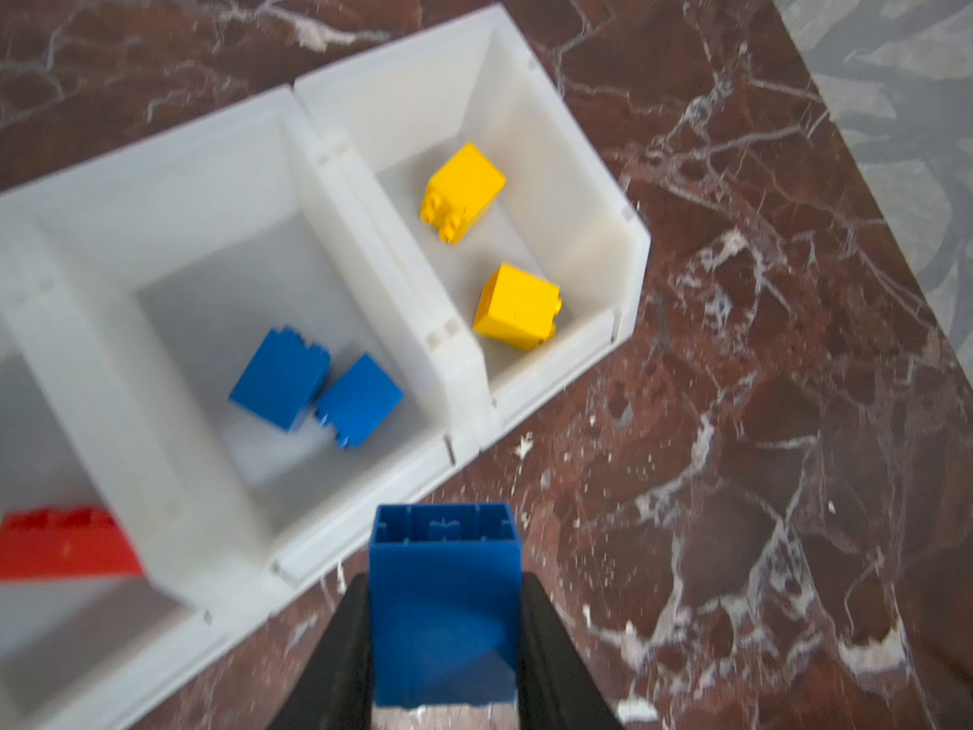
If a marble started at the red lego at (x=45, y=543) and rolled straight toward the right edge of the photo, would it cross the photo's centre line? Yes.
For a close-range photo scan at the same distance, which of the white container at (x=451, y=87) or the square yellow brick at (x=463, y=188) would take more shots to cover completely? The white container.
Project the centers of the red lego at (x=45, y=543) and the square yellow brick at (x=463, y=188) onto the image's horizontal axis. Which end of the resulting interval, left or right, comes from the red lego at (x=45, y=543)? Left.
